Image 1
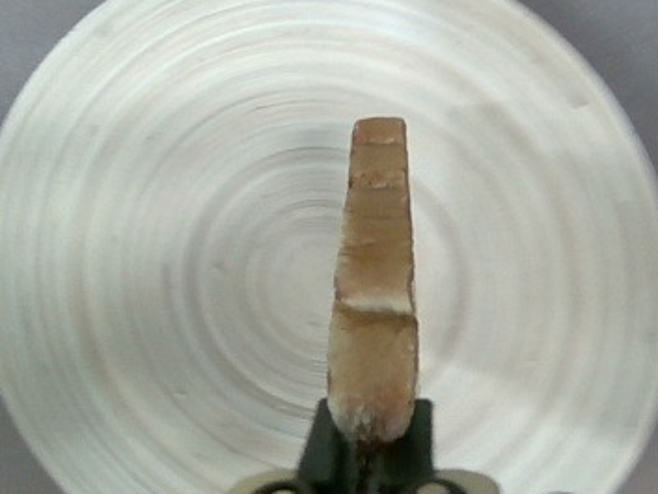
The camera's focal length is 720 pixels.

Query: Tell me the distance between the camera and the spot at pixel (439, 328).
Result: 33.3 centimetres
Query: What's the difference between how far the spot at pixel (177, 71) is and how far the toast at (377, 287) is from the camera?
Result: 17.0 centimetres
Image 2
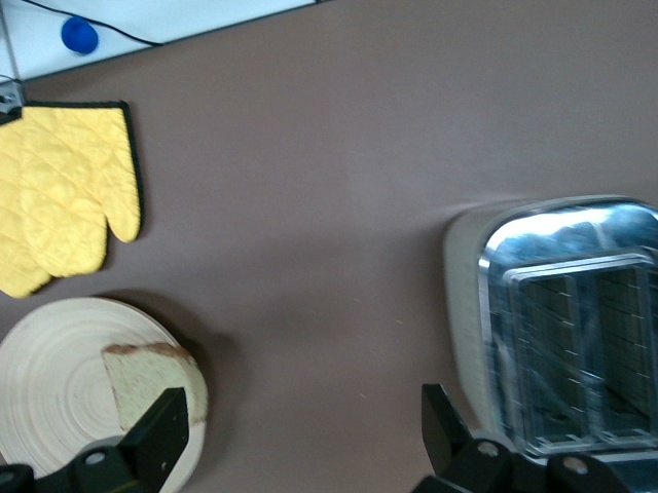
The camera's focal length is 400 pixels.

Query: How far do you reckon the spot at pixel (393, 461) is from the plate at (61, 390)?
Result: 46.3 centimetres
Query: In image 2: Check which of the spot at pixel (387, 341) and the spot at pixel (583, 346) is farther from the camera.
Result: the spot at pixel (387, 341)
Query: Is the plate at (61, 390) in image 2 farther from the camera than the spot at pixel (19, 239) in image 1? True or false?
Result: true
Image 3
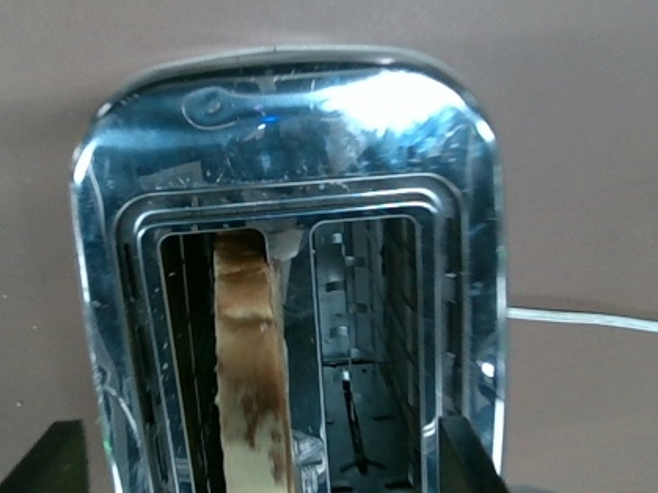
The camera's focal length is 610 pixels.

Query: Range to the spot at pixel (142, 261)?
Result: 20.9 centimetres
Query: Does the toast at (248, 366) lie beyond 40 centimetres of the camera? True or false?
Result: false
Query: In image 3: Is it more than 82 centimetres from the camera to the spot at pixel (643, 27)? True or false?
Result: false
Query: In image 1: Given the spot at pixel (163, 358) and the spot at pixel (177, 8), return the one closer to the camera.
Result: the spot at pixel (177, 8)
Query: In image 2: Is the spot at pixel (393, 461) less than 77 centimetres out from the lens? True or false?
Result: true
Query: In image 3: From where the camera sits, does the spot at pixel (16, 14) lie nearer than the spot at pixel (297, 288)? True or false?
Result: false
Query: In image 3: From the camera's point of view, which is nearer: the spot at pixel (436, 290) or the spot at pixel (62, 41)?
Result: the spot at pixel (436, 290)
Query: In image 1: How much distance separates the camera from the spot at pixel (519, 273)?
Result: 31.1 centimetres
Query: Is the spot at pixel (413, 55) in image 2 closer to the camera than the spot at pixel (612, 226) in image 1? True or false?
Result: false
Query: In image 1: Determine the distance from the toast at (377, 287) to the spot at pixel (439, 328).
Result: 20.3 centimetres
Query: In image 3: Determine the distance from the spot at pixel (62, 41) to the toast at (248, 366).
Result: 27.2 centimetres
